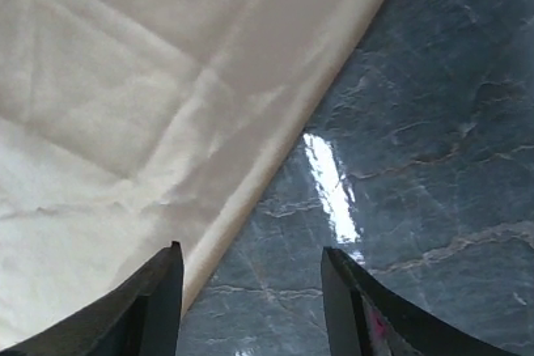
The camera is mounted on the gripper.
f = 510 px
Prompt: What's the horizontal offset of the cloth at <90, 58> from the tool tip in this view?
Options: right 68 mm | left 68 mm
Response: left 68 mm

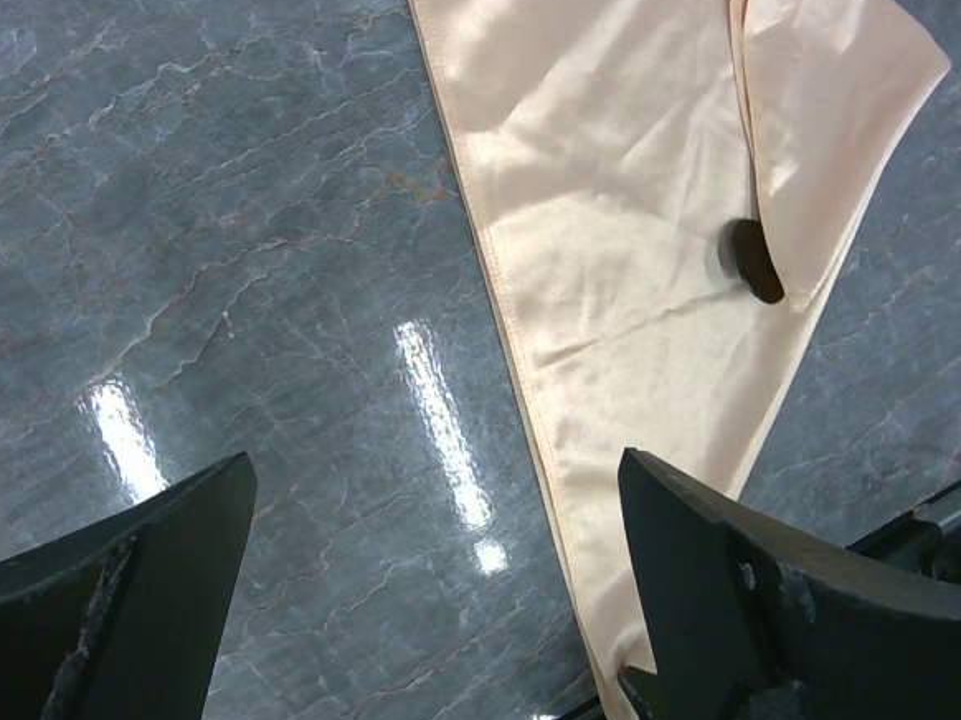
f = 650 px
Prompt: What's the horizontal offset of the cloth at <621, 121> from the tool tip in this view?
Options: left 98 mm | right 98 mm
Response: right 98 mm

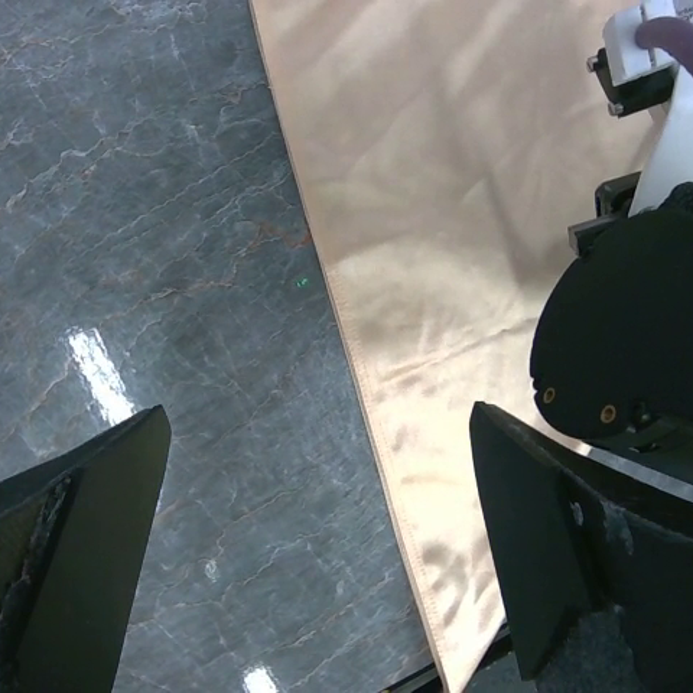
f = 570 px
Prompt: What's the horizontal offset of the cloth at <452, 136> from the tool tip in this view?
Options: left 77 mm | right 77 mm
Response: right 77 mm

